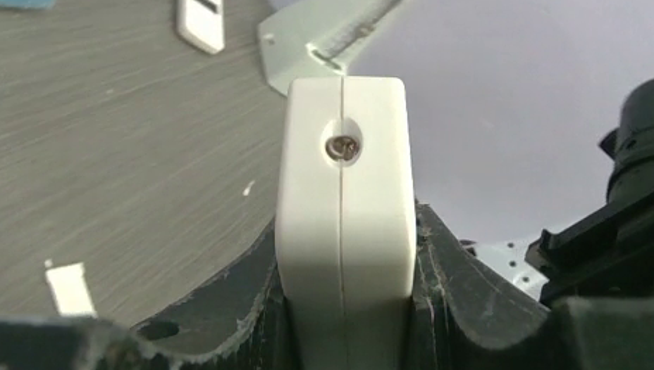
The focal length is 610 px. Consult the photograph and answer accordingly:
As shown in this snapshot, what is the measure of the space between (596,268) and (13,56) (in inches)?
17.25

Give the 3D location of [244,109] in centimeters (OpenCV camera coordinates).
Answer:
(-9.1, -8.6, 68.4)

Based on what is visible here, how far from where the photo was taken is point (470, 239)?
912 millimetres

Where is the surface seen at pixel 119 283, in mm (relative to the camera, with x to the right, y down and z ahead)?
(-150, 70, 461)

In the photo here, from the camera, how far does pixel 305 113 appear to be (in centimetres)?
9.8

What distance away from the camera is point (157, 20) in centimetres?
63.1

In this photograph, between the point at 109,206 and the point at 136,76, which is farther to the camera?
the point at 136,76

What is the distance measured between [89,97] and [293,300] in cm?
46.9

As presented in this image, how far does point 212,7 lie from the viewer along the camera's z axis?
69.1cm

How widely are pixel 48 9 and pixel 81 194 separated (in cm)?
17.3

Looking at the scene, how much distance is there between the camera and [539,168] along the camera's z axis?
834 millimetres

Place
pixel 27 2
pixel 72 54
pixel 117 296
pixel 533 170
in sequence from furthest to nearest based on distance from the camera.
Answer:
pixel 533 170, pixel 72 54, pixel 27 2, pixel 117 296

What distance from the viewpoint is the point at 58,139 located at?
47.3 cm

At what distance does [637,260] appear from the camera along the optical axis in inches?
9.14

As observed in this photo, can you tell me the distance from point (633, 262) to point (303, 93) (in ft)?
0.616

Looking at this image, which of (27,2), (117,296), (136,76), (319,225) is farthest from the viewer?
(136,76)

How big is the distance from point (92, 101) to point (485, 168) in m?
0.548

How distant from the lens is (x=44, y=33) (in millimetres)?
507

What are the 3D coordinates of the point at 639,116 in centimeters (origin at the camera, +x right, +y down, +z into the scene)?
(15.8, -3.5, 29.4)

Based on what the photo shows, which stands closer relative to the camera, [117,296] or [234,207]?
[117,296]

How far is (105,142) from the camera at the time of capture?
1.667 feet

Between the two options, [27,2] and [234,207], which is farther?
[234,207]

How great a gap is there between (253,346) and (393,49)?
0.810m
